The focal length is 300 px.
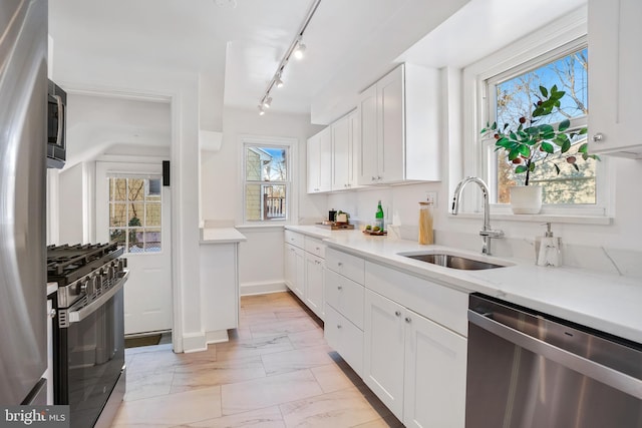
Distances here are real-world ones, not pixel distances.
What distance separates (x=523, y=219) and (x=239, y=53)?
2505 millimetres

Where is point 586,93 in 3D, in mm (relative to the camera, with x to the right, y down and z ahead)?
(1328, -602, 1512)

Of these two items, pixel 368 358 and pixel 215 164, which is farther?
pixel 215 164

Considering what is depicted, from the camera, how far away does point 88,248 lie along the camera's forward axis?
175cm

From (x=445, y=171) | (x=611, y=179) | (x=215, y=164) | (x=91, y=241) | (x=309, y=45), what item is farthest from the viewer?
(x=215, y=164)

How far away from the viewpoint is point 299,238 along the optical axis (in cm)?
374

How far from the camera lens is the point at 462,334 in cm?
119

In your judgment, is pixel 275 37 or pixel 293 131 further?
pixel 293 131

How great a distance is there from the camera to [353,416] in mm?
1758

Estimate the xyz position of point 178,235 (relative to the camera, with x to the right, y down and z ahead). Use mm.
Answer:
(-1185, 175, 2504)

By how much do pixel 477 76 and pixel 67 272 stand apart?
8.48ft

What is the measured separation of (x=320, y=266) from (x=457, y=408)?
1.94m

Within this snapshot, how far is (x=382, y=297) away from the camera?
67.9 inches

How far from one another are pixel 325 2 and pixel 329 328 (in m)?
2.37

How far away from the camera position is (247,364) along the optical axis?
2346 mm

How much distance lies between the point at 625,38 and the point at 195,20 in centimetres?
218

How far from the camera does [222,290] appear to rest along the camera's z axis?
8.93ft

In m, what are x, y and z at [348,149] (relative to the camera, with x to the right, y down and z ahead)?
(0.31, -0.71, 3.35)

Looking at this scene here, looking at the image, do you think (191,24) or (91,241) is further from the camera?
(91,241)

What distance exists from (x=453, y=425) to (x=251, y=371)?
1.50m

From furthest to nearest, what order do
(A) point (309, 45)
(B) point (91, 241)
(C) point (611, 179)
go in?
1. (B) point (91, 241)
2. (A) point (309, 45)
3. (C) point (611, 179)

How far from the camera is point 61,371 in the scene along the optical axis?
121 centimetres

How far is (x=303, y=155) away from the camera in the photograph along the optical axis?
4.56 m
